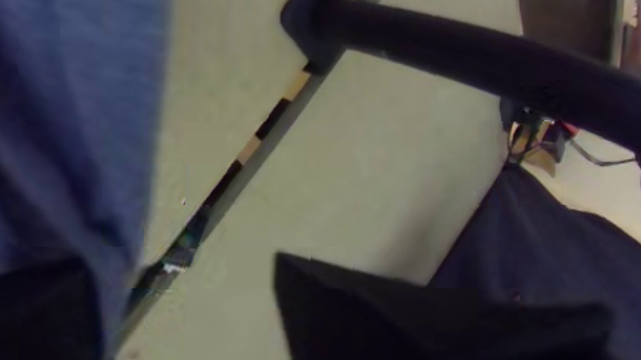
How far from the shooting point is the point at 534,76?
16.1 cm

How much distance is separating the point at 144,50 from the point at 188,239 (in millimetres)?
114

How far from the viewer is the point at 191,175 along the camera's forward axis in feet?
0.775

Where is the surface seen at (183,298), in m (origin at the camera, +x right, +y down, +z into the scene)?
(-0.085, 0.077, 0.272)

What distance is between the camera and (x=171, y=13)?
0.627 ft

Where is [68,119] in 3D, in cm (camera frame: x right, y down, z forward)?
(-11.0, -2.7, 17.5)

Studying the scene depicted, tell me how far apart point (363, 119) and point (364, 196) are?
0.071m

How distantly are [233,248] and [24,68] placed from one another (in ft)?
0.565

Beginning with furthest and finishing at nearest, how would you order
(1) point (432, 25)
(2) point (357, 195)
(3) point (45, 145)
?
(2) point (357, 195), (1) point (432, 25), (3) point (45, 145)

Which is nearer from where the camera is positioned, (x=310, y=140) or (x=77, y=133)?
(x=77, y=133)

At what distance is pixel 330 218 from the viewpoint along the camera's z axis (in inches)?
13.61

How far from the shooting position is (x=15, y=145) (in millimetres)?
161

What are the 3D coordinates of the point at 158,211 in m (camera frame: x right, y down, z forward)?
(-0.086, 0.018, 0.231)

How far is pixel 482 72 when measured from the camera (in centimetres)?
17.9

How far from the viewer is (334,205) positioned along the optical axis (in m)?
0.342

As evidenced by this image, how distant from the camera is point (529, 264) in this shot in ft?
1.763

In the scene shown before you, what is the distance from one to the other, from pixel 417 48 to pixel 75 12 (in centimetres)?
15.3

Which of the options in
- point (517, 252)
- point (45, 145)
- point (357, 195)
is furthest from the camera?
point (517, 252)

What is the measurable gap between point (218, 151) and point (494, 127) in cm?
40.2

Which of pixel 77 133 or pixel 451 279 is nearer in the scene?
pixel 77 133

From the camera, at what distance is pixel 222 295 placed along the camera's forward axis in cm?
29.6

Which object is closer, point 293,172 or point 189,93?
point 189,93

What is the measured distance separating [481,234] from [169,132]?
484mm
